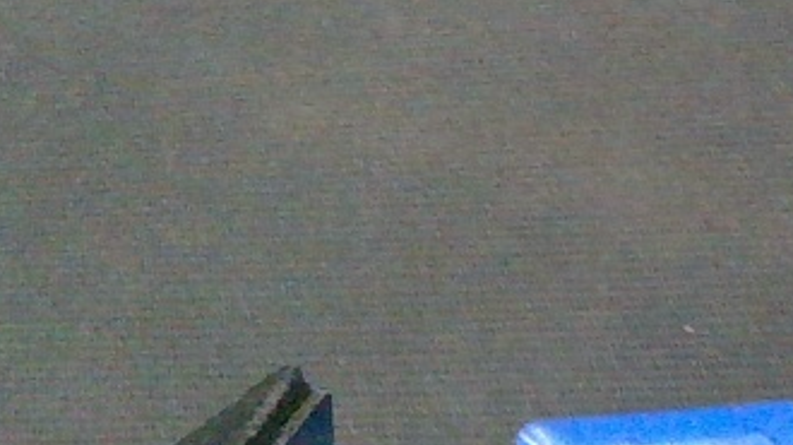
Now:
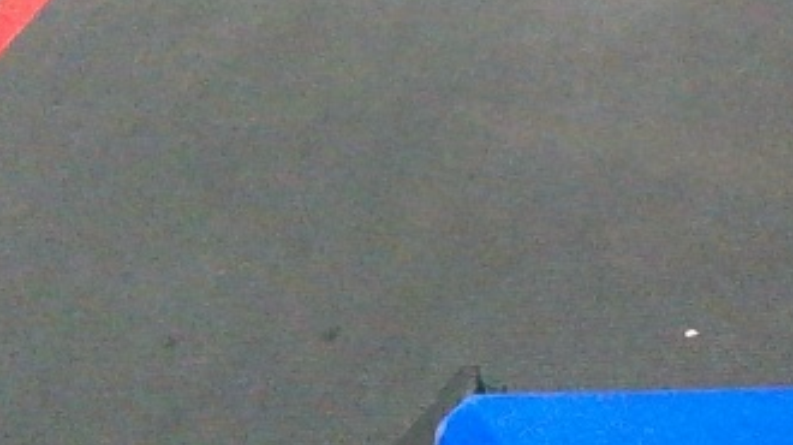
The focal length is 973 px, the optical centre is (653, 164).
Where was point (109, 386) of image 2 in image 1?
out of view
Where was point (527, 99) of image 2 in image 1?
[306, 38]
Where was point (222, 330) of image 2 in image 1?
out of view
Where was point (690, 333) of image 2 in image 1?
out of view
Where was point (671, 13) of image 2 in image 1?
out of view
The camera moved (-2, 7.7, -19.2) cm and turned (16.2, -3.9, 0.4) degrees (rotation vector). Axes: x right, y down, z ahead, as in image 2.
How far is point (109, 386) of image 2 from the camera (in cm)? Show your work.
Match in image 1: out of view, so can't triangulate
Depth by eye ≈ 38.2 cm
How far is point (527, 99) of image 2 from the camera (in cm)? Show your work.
Match in image 1: (306, 38)
Lens distortion: small
Without the rotation = (306, 38) rotated by (-16.2, 3.9, -0.4) degrees = (378, 317)
Shift in y = 317 - 99 = 218 px
Pixels from centre = 317 - 164 = 153 px
Depth = (focal length · move down - pixels from centre · move ahead) / shift = (973 · 7.7 - 153 · (-19.2)) / 218 = (7492.1 - (-2937.6)) / 218 = 10429.7 / 218 = 47.8 cm
